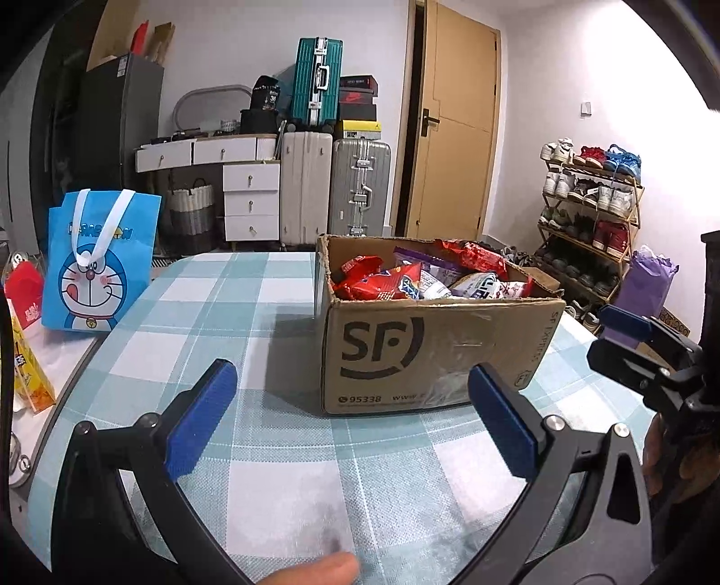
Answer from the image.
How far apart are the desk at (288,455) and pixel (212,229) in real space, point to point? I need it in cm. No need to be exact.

227 centimetres

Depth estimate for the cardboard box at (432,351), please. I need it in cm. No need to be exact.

22 centimetres

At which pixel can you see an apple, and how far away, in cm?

no apple visible

